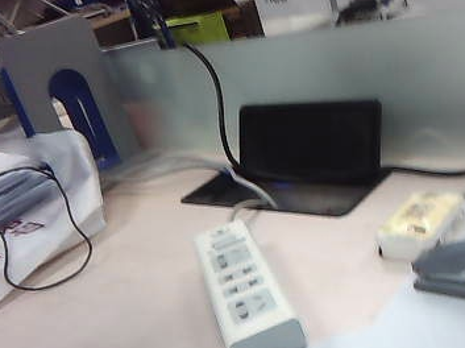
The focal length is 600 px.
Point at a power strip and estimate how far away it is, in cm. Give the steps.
Location: (261, 328)
Endpoints: (213, 310), (278, 285)
Span in pixels = sqrt((278 - 213)^2 + (310 - 285)^2) = 70 px
True span: about 5.4 cm
Distance from the camera = focal length * true span / span in pixels = 600 * 5.4 / 70 = 46.3 cm
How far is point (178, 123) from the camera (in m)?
0.938
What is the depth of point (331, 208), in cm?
65.3
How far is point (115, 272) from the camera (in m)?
0.649
